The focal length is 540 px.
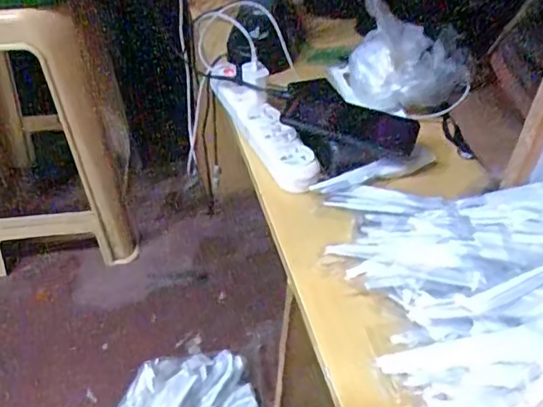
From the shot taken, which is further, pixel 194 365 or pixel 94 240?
pixel 94 240

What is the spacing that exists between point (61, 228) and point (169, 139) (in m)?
0.311

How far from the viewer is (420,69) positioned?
715 mm

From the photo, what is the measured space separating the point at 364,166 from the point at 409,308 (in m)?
0.207

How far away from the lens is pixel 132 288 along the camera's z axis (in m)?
1.219

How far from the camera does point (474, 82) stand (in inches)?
28.20

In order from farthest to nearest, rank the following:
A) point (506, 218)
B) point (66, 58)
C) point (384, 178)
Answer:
point (66, 58) > point (384, 178) > point (506, 218)

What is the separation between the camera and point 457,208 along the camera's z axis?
52.1 centimetres

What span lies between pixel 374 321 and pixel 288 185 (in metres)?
0.197

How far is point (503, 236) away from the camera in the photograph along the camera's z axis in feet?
1.544

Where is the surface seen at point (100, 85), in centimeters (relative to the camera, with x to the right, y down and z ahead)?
(-35.2, -24.4, 109.3)

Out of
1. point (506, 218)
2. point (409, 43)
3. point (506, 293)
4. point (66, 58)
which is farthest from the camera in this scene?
point (66, 58)

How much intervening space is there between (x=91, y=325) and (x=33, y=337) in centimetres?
13.6

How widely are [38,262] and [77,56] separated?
0.498 metres

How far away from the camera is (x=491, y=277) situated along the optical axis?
0.463 metres

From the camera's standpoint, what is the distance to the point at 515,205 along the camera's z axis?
1.634 ft

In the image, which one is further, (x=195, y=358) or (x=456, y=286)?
(x=195, y=358)

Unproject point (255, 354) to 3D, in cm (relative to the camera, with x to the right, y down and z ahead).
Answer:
(-3.5, 32.0, 114.6)

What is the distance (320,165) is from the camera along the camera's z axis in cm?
63.0

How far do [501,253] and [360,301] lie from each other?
0.131 metres

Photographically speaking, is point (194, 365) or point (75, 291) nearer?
point (194, 365)

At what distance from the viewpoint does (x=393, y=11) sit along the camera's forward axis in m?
0.747

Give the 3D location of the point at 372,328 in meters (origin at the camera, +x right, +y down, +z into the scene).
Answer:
(0.091, 0.113, 0.492)
